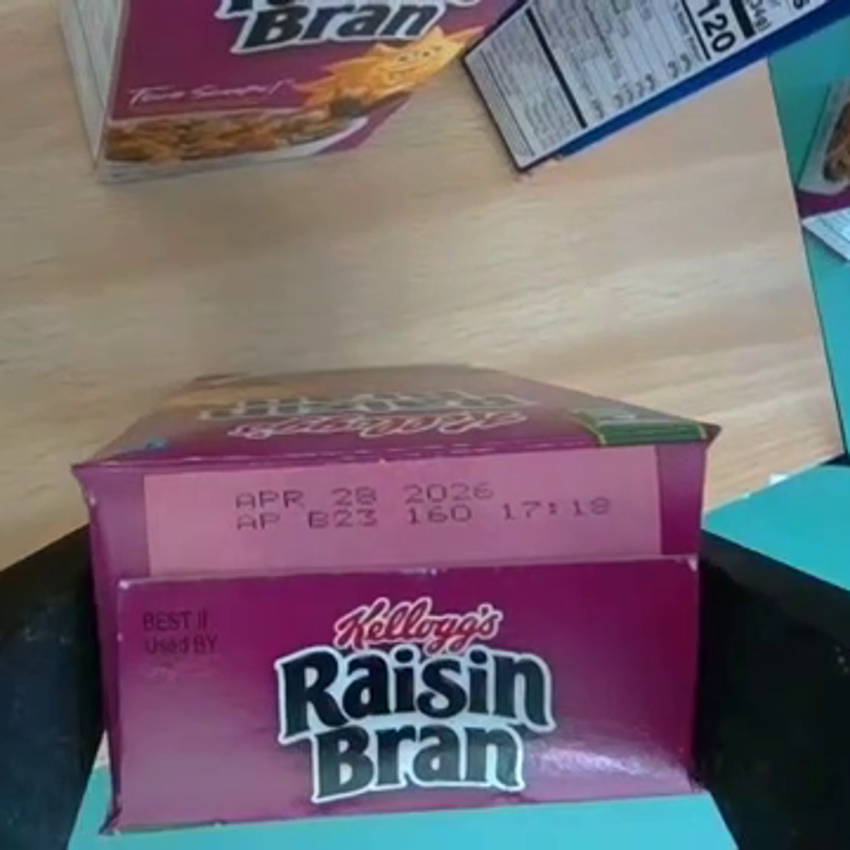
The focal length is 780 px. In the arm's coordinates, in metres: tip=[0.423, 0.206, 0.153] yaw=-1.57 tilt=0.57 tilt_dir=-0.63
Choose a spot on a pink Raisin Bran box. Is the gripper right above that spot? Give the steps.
Pink Raisin Bran box: at (390, 600)
Going straight down, the gripper lands at: (406, 558)
Offset right in the image ≈ -0.012 m
Offset up in the image ≈ -0.003 m
Image right, in the arm's axes = (cos(yaw), sin(yaw)) = (cos(-1.57), sin(-1.57)) = (0.001, -1.000)
Image up, in the arm's axes = (-sin(yaw), cos(yaw)) = (1.000, 0.001)
Move = offset right * image right + offset up * image up = -0.012 * (0.001, -1.000) + (-0.003) * (1.000, 0.001) = (-0.003, 0.012) m
Target = tip + move = (0.423, 0.206) + (-0.003, 0.012) = (0.420, 0.218) m
Distance to move = sqrt((-0.003)^2 + 0.012^2) = 0.012 m
Lined up (within 0.02 m)? 0.012 < 0.02, so yes
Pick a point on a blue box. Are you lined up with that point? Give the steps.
Blue box: at (643, 57)
Going straight down, the gripper lands at: (406, 558)
Offset right in the image ≈ 0.078 m
Offset up in the image ≈ 0.111 m
Image right, in the arm's axes = (cos(yaw), sin(yaw)) = (cos(-1.57), sin(-1.57)) = (0.001, -1.000)
Image up, in the arm's axes = (-sin(yaw), cos(yaw)) = (1.000, 0.001)
Move = offset right * image right + offset up * image up = 0.078 * (0.001, -1.000) + 0.111 * (1.000, 0.001) = (0.111, -0.078) m
Target = tip + move = (0.423, 0.206) + (0.111, -0.078) = (0.534, 0.128) m
Distance to move = sqrt(0.111^2 + (-0.078)^2) = 0.136 m
Lined up (within 0.02 m)? 0.136 >= 0.02, so no
